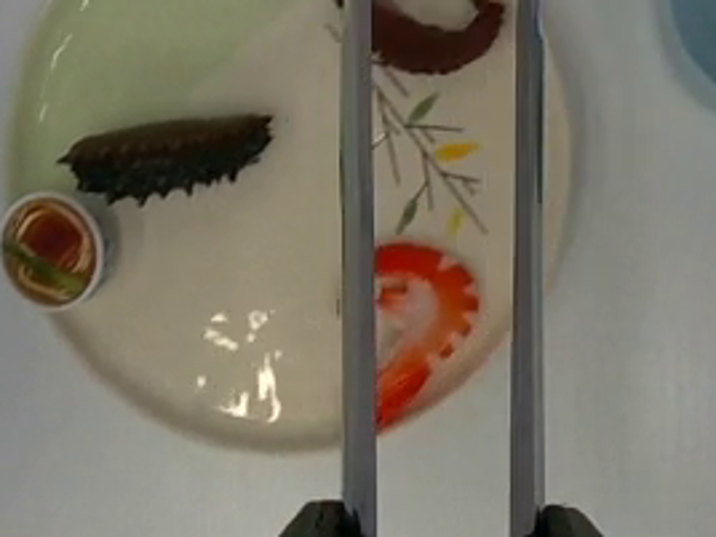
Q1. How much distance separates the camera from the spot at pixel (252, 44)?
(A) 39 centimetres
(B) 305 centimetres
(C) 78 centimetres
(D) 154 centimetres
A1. A

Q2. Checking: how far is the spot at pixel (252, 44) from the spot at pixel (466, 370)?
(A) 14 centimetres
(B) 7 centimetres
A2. A

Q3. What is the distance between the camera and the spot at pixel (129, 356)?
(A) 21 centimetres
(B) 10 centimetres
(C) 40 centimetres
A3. C

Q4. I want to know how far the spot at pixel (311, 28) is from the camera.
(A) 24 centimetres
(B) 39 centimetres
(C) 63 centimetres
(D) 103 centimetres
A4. B

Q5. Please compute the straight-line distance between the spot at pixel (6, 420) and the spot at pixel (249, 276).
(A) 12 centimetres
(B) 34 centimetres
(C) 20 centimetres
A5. A

